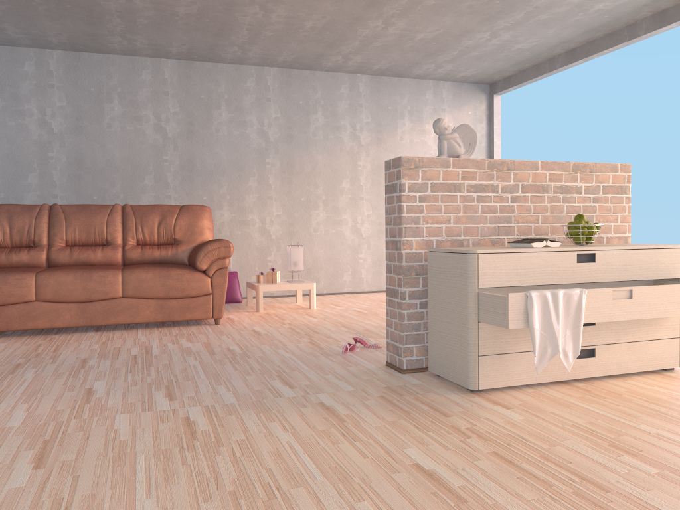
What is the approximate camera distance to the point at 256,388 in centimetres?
263

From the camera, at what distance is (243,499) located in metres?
1.54

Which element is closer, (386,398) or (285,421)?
(285,421)

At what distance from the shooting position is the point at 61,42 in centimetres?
541

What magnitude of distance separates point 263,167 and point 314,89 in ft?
3.44

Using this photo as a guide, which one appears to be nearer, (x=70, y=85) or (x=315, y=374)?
(x=315, y=374)

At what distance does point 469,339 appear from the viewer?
8.18 feet

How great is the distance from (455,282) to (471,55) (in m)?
4.08

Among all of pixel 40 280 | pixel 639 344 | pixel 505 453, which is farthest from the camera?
pixel 40 280

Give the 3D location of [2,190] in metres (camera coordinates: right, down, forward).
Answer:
(-3.16, -0.60, 5.52)

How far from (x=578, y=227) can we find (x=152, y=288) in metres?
2.93

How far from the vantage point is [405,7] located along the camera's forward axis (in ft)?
15.3

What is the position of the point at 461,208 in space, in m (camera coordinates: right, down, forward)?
(0.61, -0.23, 2.95)

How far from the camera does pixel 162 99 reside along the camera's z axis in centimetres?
595

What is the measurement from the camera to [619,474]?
1.66 meters

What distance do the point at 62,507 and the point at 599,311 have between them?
204 cm

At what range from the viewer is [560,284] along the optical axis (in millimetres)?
2780

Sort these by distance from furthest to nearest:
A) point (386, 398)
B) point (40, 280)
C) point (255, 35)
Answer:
1. point (255, 35)
2. point (40, 280)
3. point (386, 398)

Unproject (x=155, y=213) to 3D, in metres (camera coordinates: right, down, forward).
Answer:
(-1.58, -0.35, 5.04)

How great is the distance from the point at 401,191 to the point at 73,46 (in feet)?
13.8

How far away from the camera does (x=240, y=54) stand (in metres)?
5.82

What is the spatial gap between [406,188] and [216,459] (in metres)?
1.58

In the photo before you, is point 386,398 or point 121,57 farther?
point 121,57
